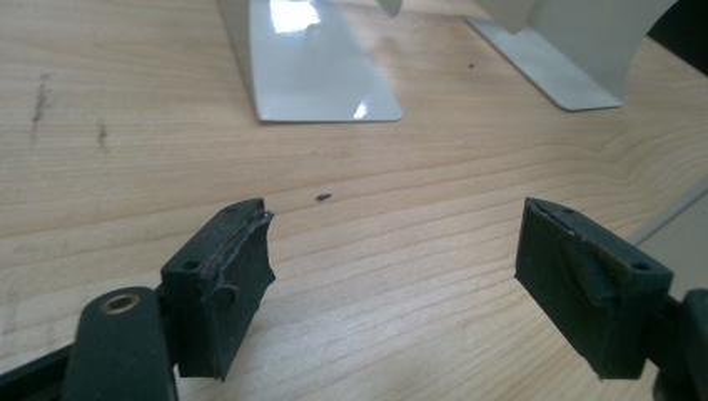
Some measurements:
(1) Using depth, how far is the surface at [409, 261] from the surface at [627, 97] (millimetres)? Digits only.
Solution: 313
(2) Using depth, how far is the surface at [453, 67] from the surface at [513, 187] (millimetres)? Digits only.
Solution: 115
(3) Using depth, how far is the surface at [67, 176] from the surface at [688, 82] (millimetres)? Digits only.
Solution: 576
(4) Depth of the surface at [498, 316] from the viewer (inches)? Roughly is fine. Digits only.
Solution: 6
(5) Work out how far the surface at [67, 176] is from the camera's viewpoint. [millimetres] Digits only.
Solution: 128
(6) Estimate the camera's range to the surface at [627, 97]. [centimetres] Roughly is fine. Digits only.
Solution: 33
